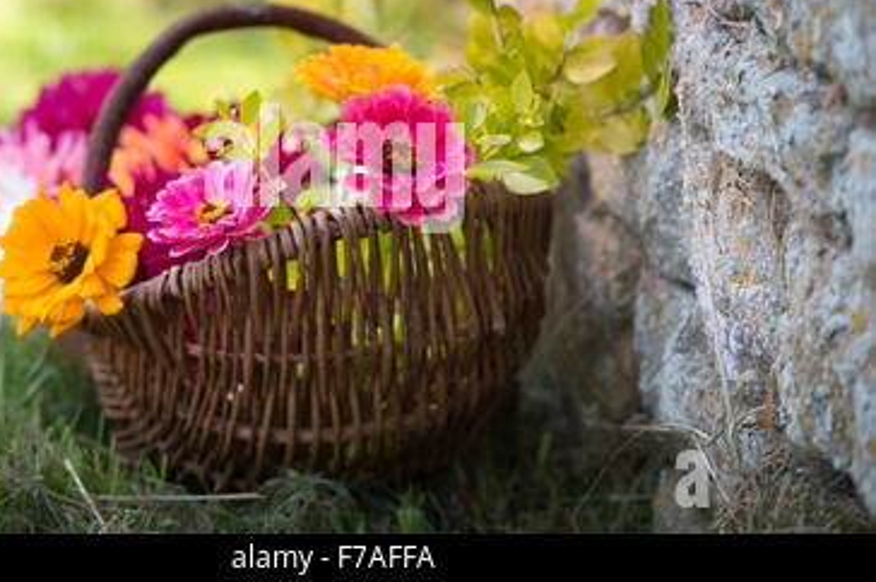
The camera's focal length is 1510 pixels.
Width of the wicker basket greater than 4.5 in?
yes
I need the length of the basket rim. Use inches. Digits only.
10.9
For this image, determine the depth of the wicker basket. Use inches. Digits only.
34.8
